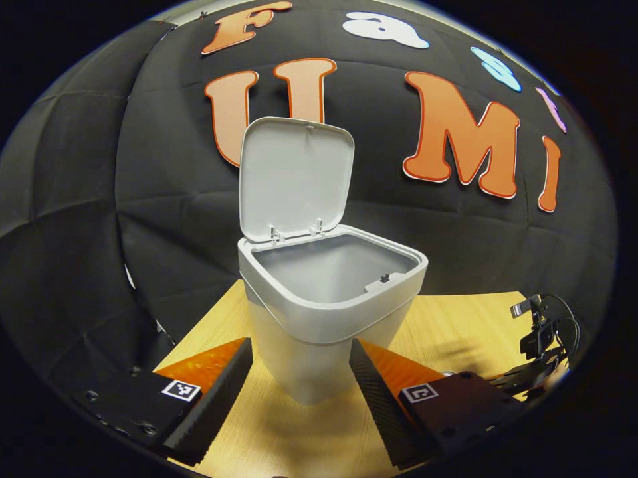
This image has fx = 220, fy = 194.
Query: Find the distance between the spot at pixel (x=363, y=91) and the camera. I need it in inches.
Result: That's 13.4 in.
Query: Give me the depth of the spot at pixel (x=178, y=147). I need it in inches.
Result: Looks like 16.6 in.
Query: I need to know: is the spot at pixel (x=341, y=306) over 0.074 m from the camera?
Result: Yes.
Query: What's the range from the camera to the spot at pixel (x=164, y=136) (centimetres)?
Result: 39.1 cm, roughly.
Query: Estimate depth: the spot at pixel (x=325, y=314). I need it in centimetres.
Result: Maybe 17.0 cm.
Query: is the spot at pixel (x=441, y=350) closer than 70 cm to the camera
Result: Yes.
